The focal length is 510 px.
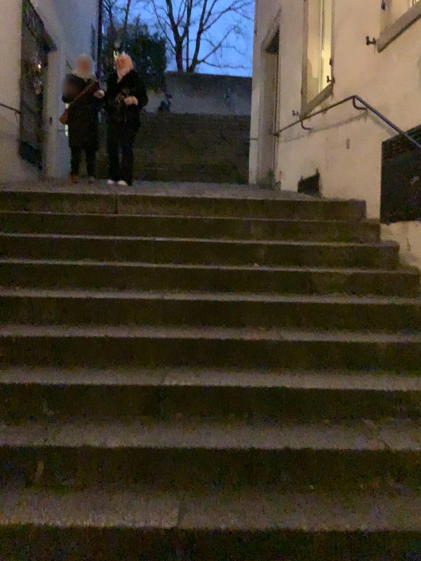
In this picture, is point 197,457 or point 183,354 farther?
point 183,354

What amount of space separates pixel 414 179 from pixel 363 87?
4.30 feet

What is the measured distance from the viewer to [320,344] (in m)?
2.80

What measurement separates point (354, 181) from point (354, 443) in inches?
107

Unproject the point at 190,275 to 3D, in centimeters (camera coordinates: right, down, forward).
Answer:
(-13, -4, 335)

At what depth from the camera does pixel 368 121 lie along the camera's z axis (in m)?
4.08

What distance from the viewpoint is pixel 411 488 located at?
2086mm

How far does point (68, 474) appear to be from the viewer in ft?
6.97

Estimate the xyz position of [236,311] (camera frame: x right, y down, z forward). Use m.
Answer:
(0.15, 0.18, 3.07)

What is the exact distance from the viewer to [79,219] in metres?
3.89

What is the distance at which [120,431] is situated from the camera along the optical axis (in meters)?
2.24

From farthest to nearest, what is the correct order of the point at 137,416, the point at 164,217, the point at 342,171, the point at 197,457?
the point at 342,171 > the point at 164,217 > the point at 137,416 > the point at 197,457

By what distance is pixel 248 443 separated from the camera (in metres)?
2.17

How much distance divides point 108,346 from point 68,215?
5.17 feet

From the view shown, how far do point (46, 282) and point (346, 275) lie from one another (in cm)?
196

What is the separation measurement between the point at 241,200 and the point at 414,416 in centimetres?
232

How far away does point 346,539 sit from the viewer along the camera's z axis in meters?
1.86

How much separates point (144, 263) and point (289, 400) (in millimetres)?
1428

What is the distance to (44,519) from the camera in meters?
1.88

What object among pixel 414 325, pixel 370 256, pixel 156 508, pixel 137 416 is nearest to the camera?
pixel 156 508

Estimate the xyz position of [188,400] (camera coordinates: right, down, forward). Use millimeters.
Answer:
(-106, 569, 2462)

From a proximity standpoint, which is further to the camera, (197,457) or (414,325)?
(414,325)

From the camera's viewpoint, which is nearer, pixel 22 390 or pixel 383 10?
pixel 22 390
